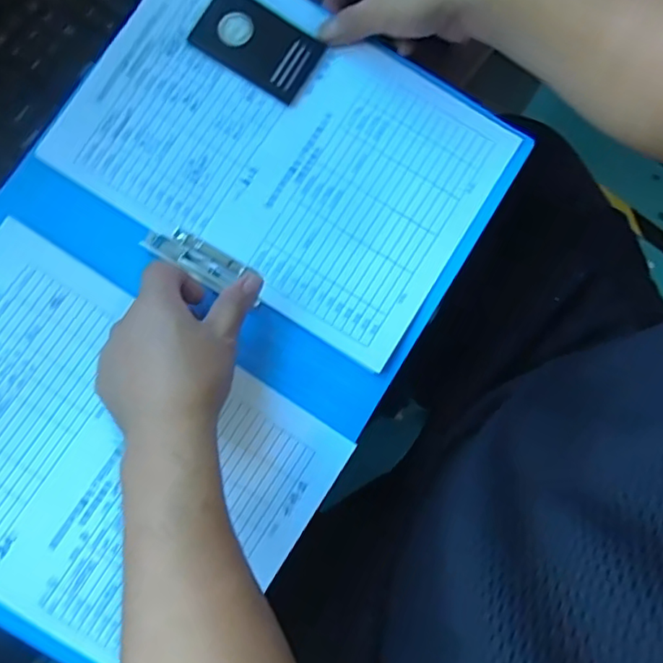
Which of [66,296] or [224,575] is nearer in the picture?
[224,575]

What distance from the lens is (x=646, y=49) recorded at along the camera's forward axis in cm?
35.3

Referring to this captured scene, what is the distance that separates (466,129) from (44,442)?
0.380 metres

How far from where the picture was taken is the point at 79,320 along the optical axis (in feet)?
1.306

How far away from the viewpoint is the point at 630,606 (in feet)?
0.691

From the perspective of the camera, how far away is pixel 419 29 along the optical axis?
1.303 ft

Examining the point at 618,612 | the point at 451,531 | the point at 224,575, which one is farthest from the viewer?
the point at 451,531

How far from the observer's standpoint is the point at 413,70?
434 mm

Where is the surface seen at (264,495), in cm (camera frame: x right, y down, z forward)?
(-4.6, 11.2, 39.5)

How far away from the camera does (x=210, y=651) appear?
25.2 centimetres

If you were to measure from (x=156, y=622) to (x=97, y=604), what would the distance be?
0.144m

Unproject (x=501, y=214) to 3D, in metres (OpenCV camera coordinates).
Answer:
(0.155, -0.107, 0.527)

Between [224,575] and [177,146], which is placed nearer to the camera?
[224,575]

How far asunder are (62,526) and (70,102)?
0.303 metres

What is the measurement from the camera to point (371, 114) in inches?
16.95

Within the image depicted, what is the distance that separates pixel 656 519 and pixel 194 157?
1.179 feet

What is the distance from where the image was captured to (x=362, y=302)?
417mm

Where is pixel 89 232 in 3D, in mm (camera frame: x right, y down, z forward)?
(-176, -72, 408)

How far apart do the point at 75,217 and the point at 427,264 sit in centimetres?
26.0

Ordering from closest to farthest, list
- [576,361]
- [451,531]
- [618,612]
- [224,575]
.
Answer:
[618,612] < [224,575] < [451,531] < [576,361]

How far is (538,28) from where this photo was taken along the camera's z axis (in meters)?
0.367

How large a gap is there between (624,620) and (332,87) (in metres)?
0.378

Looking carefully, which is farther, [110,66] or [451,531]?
[110,66]
